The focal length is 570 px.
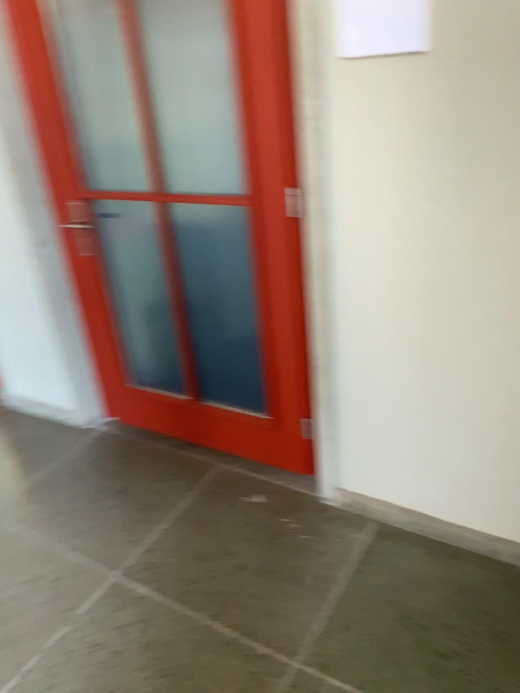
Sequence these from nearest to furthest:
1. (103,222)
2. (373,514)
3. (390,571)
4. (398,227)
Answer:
(398,227)
(390,571)
(373,514)
(103,222)

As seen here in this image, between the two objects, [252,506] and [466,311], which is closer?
[466,311]

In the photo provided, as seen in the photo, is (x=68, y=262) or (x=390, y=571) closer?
(x=390, y=571)

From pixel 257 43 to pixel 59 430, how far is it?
194 centimetres

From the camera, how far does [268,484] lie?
7.43 ft

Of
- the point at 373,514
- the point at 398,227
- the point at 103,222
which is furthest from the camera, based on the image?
the point at 103,222

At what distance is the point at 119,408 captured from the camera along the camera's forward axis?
8.63ft

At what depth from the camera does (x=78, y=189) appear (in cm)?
239

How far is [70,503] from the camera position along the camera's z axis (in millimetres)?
2266

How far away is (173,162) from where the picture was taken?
6.45ft

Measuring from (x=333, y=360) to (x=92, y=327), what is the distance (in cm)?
115

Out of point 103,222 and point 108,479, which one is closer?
point 108,479

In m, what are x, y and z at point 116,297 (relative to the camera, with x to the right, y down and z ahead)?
(-0.61, -0.18, 2.46)

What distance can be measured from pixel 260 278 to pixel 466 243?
70 cm

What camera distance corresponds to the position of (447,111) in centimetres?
138

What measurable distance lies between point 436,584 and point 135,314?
1477mm

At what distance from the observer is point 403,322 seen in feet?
5.56

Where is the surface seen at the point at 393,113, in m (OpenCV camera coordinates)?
(0.34, -0.57, 1.45)

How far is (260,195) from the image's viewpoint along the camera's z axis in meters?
1.82

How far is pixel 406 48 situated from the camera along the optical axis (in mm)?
1371

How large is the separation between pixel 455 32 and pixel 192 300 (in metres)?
1.26

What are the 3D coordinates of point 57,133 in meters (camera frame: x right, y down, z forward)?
(-0.78, -0.80, 2.22)

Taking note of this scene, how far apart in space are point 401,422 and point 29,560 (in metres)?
1.38
